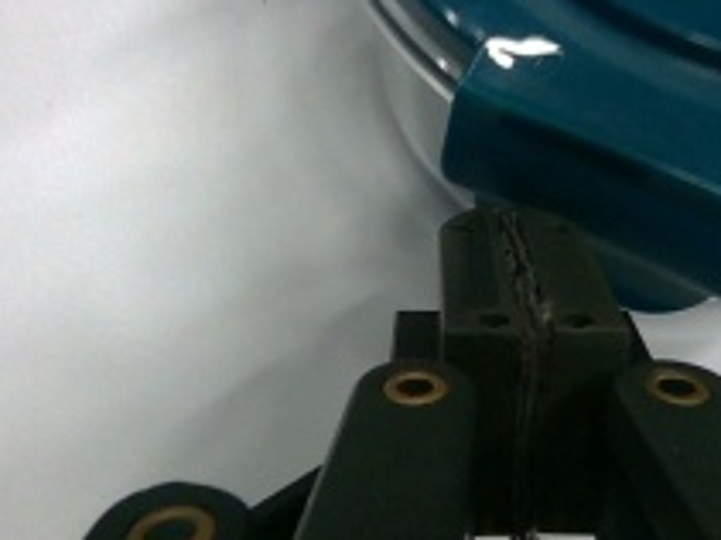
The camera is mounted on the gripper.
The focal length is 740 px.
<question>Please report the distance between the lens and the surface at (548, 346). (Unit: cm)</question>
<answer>8 centimeters</answer>
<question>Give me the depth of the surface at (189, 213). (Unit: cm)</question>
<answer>16 centimeters</answer>
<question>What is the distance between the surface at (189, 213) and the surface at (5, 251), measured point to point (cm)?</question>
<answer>4 centimeters</answer>
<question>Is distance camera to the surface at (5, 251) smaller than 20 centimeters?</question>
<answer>yes</answer>
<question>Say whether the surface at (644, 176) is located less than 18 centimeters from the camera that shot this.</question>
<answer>yes</answer>
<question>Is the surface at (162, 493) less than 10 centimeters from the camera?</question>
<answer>yes</answer>
